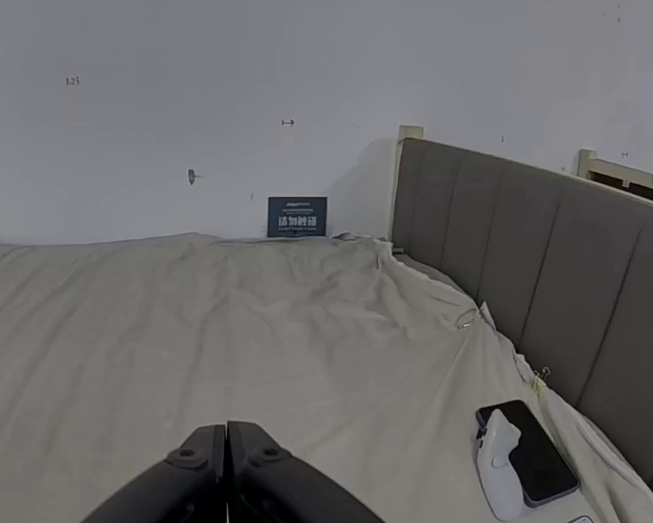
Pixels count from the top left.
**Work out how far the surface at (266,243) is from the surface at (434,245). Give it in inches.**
It's about 17.8in.

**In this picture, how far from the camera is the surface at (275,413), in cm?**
Approximately 51.5cm.

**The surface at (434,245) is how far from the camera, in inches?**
I'd estimate 37.6in.

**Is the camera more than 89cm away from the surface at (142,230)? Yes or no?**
yes

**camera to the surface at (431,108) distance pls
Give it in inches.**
Depth: 48.5in.

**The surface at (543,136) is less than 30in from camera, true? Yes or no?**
no

